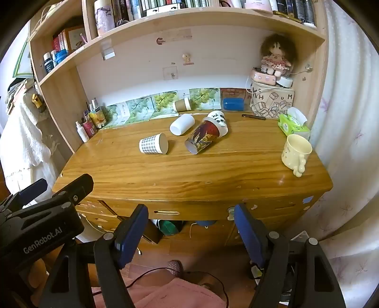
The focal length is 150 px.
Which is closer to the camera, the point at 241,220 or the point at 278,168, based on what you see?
the point at 241,220

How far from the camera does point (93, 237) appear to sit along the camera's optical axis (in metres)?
0.790

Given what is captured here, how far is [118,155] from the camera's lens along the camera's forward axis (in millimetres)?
526

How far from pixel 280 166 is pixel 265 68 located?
444 millimetres

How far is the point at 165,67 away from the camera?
0.573 m

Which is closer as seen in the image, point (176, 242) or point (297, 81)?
point (297, 81)

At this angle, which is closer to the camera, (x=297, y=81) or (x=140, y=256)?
(x=297, y=81)

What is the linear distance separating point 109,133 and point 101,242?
2.416ft

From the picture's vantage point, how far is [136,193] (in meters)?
0.396

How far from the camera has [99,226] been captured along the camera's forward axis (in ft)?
2.361

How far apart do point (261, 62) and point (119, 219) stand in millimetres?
941

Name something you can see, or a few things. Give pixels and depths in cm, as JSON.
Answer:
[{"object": "grey checked paper cup", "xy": [153, 143], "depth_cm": 45.1}, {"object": "brown paper cup", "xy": [182, 104], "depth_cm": 65.9}, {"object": "cream mug", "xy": [296, 153], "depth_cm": 33.2}, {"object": "plain white cup", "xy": [182, 123], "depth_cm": 53.1}, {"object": "doll", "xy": [275, 62], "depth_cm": 41.5}, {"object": "green tissue pack", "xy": [293, 124], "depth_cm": 43.5}]

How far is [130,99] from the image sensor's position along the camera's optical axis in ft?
2.279

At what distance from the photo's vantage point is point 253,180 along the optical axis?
1.244ft

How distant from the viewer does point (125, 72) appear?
57.7 cm

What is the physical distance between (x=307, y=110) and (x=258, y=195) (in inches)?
16.89

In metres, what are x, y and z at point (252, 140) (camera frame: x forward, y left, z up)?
(0.498, -0.224, 0.100)

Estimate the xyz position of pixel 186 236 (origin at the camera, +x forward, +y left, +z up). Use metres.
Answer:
(0.973, 0.043, -0.499)
